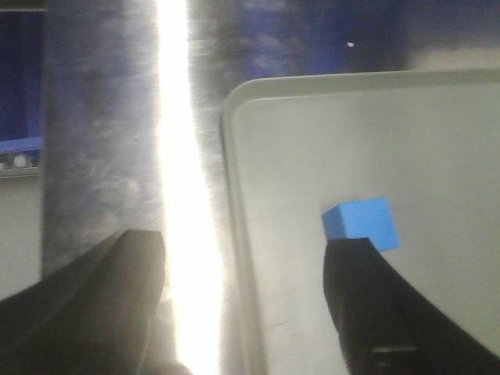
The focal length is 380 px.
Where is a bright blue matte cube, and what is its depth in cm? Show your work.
Location: (360, 219)
Edges: (325, 232), (393, 222)
Apparent span = √((393 - 325)² + (232 - 222)²) = 69 px
Real span ≈ 4.6 cm
Depth = focal length · real span / apparent span = 380 · 4.6 / 69 = 25.3 cm
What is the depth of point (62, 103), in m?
0.29
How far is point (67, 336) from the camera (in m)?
0.07
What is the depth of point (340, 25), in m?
0.36
